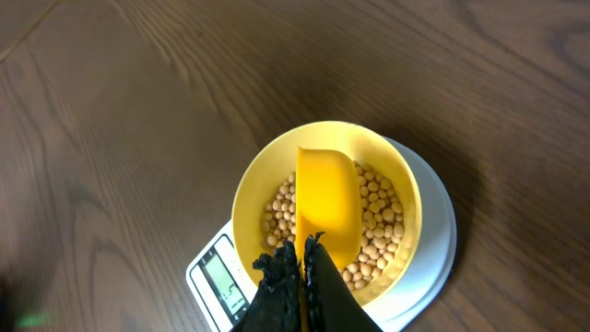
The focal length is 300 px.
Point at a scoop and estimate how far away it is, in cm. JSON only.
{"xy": [328, 195], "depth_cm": 13.1}
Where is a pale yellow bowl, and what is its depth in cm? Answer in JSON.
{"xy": [330, 135], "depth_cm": 20.4}
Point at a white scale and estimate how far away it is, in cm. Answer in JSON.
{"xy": [222, 286], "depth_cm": 25.9}
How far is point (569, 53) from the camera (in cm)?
23.7
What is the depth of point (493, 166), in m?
0.23
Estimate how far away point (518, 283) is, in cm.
20.0
